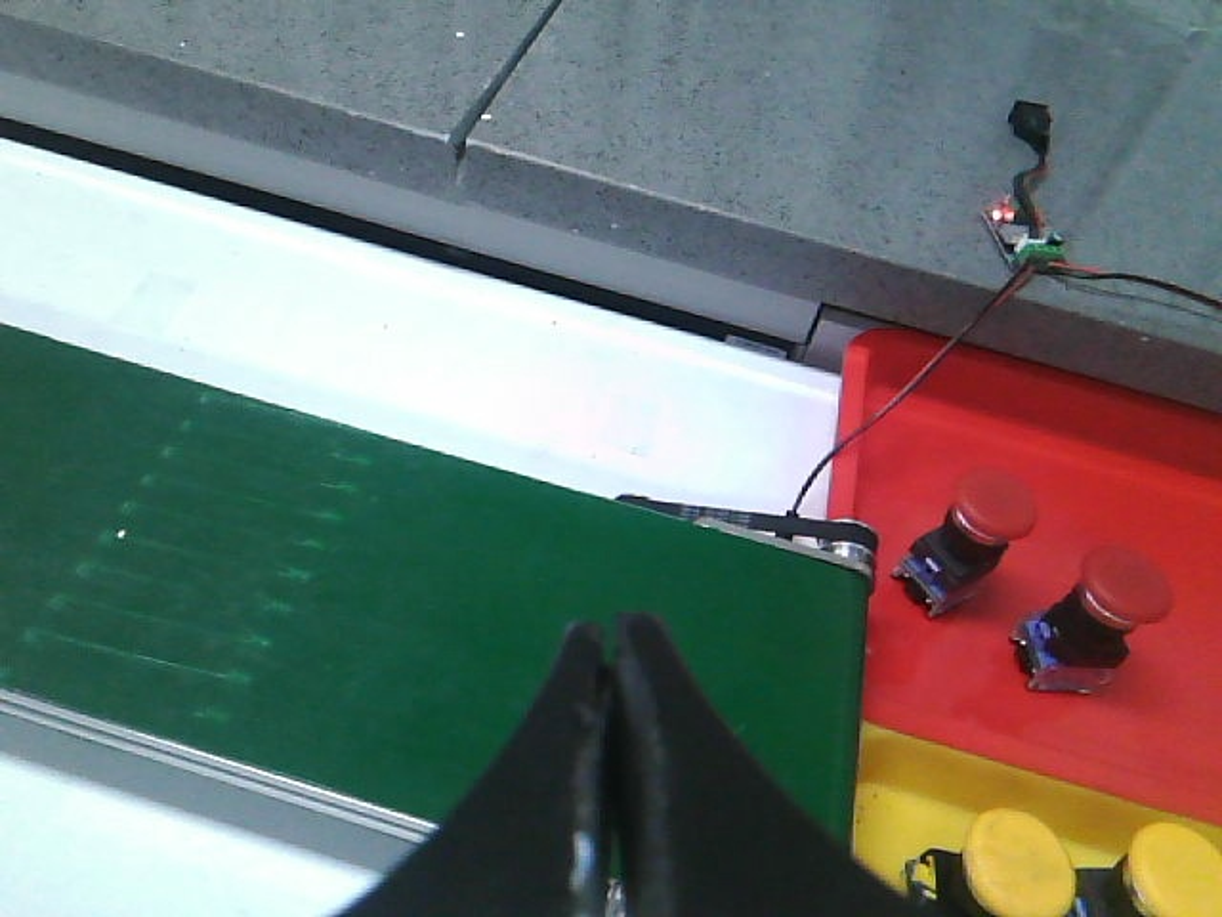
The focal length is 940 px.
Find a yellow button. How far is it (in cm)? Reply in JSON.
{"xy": [1016, 864], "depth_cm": 31.9}
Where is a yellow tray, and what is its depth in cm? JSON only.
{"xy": [923, 791], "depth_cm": 40.6}
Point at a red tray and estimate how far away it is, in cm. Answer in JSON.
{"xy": [1121, 467], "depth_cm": 55.3}
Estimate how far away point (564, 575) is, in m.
0.376
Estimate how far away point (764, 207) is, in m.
0.515
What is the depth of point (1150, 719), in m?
0.447
